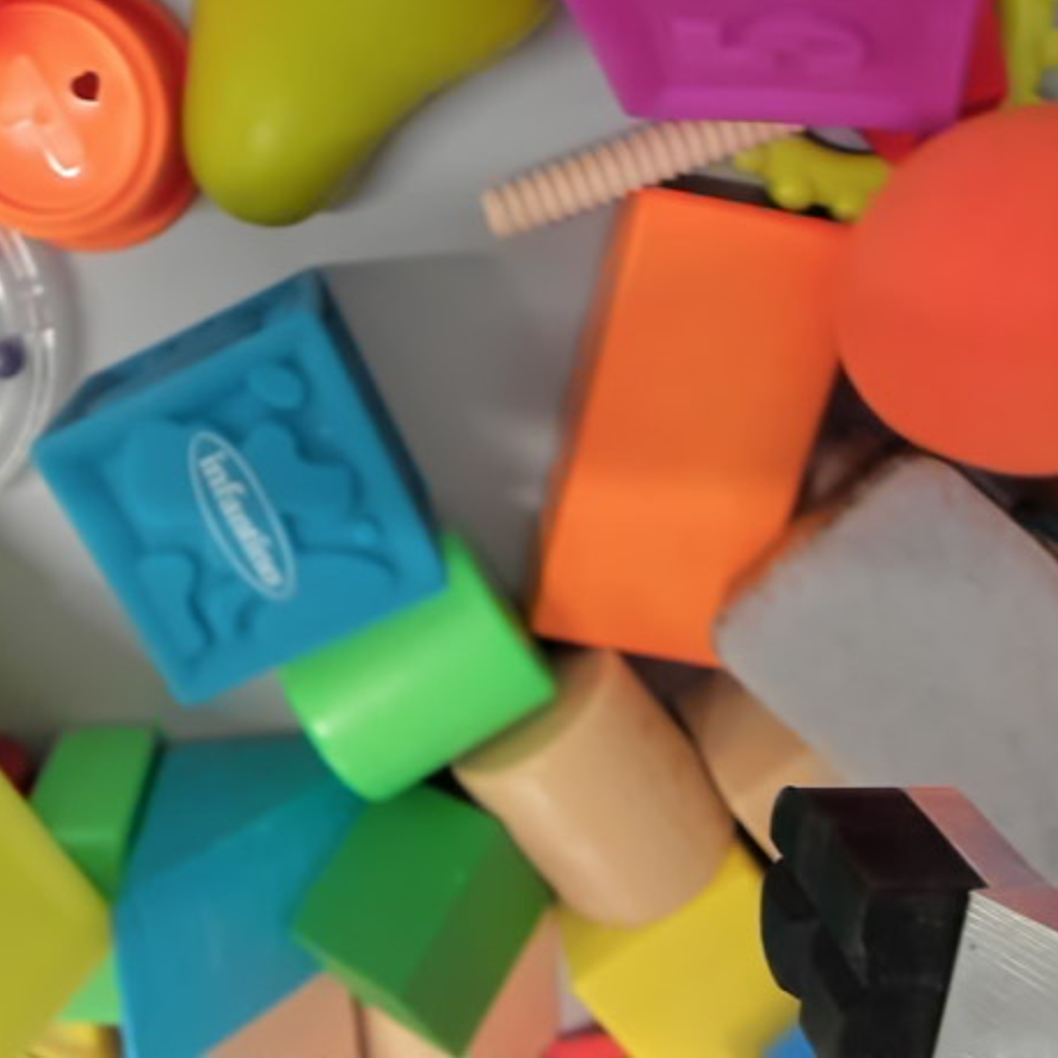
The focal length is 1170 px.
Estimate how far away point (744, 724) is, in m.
0.242
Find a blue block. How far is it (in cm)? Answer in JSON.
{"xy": [250, 816], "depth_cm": 24.0}
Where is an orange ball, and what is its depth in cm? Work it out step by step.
Position in the image: (957, 294)
Edges: (956, 128), (956, 458)
Size in the image = 458 − 128 = 330 px
Physical size ≈ 5.1 cm
Distance = focal length × physical size ÷ size in the image = 1170 × 5.1 ÷ 330 = 18.1 cm
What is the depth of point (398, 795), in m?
0.256
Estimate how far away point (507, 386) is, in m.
0.245
